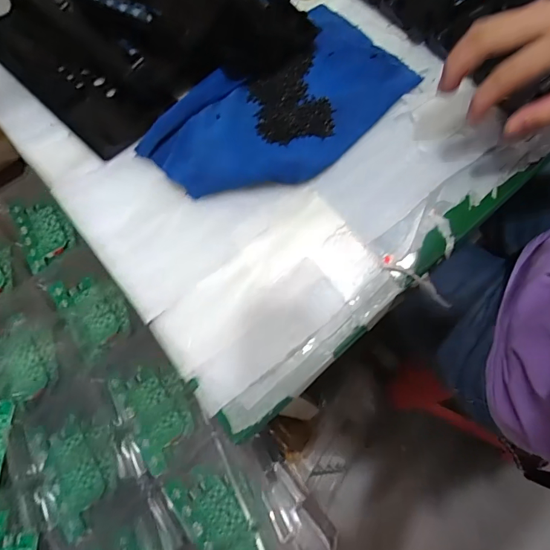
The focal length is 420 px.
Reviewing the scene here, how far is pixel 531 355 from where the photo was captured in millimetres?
403

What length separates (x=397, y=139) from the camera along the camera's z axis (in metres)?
0.366

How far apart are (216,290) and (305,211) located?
0.323 ft

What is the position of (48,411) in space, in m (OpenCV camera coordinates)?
(-0.270, 0.164, 0.575)

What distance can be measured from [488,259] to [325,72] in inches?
13.23

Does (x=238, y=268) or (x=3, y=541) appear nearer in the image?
(x=238, y=268)

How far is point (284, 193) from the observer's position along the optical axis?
1.199ft

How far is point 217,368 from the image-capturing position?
0.328 meters

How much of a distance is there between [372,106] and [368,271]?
0.163 meters

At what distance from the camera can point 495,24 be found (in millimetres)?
265

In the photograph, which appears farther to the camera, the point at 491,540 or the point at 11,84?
the point at 491,540

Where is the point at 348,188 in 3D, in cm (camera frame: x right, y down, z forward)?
(6.5, -7.6, 36.1)

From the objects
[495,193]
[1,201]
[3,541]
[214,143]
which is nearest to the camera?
[495,193]

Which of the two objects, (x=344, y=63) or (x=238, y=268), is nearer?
(x=238, y=268)

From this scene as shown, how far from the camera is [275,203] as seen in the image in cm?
36.4

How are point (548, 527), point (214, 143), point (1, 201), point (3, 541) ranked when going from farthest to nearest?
point (548, 527), point (1, 201), point (3, 541), point (214, 143)

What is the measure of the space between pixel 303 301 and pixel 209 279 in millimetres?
79

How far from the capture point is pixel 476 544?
0.894 metres

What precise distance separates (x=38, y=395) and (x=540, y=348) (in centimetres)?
58.7

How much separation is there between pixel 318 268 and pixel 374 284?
0.156 ft

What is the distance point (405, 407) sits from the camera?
0.985m

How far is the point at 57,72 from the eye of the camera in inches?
17.82

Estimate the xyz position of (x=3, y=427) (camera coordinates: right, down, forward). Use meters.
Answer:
(-0.303, 0.170, 0.545)
